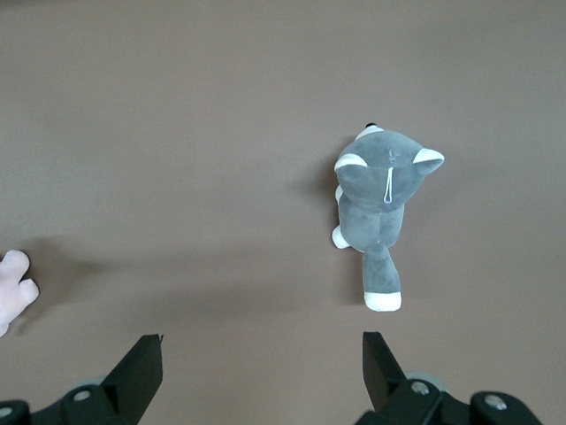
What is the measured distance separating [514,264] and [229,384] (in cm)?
55.0

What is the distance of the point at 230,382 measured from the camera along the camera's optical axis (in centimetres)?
60.7

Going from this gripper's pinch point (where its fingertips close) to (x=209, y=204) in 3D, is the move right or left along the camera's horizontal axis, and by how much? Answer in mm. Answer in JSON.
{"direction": "left", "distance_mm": 120}

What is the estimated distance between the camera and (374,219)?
0.496 metres

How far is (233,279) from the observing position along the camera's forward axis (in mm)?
598

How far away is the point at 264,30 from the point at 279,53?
0.150ft

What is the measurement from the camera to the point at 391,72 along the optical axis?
1.918 ft

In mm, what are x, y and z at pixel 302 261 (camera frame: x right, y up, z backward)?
(29, -83, -598)

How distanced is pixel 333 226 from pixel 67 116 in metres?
0.496

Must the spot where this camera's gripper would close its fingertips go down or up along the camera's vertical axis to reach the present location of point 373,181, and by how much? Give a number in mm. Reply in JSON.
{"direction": "up", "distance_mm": 101}

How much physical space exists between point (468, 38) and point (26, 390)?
0.987 meters

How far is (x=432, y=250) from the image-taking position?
0.599 m

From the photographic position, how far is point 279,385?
608 millimetres

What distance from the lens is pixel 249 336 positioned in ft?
1.979

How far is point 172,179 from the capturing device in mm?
589

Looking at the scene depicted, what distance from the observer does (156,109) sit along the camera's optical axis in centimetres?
58.4

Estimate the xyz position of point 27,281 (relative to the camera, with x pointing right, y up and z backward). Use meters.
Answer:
(-0.436, -0.114, -0.574)

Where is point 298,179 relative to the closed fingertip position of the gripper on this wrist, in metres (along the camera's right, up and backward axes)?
(0.034, 0.119, -0.428)

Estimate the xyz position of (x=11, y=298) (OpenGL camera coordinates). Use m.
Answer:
(-0.440, -0.137, -0.546)

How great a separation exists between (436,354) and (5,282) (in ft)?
2.397

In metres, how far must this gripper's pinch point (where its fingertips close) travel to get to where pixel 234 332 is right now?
0.470

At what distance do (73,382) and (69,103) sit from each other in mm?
490
